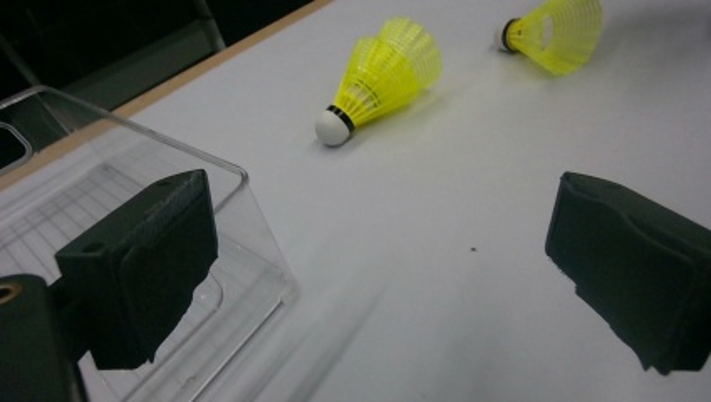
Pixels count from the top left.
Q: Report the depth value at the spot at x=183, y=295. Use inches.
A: 3.0 inches
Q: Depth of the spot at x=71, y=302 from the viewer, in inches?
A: 2.4 inches
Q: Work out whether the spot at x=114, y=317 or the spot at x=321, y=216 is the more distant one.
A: the spot at x=321, y=216
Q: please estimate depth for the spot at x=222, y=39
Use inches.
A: 69.5 inches
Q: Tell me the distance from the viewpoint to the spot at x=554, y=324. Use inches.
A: 6.2 inches
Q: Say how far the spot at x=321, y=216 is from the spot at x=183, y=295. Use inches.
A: 6.1 inches
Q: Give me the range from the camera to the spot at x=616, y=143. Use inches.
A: 9.1 inches
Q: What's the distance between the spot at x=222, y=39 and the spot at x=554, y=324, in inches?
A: 77.1 inches
